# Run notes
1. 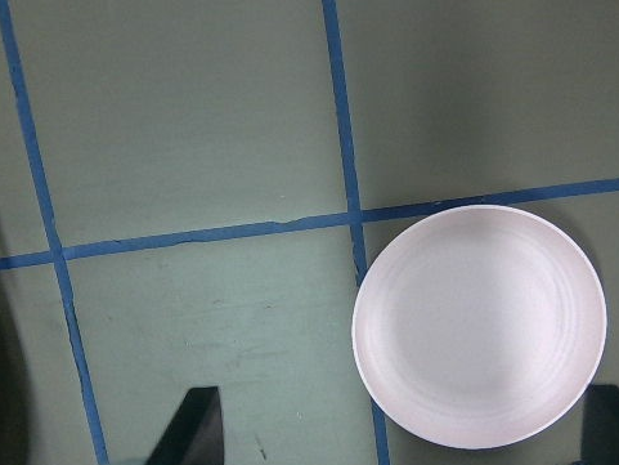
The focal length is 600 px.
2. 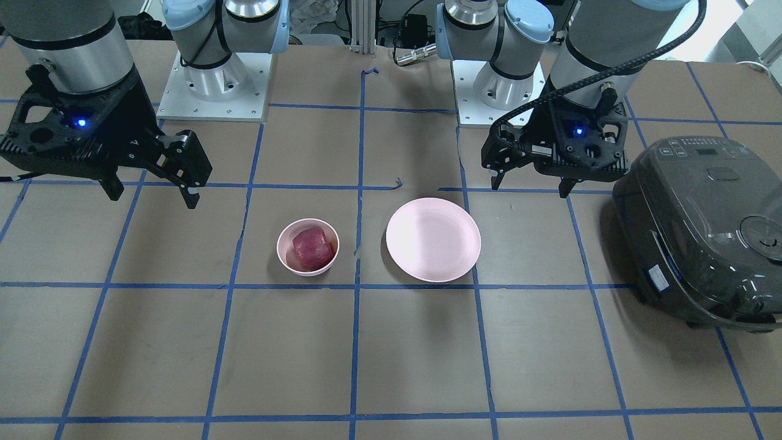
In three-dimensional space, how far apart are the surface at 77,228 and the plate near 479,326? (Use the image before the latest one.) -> Around 33.0 centimeters, point to point.
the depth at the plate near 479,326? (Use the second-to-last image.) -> Close to 48.0 centimeters.
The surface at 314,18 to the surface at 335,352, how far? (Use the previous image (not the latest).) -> Around 26.1 centimeters.
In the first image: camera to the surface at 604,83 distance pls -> Depth: 44.4 centimeters.
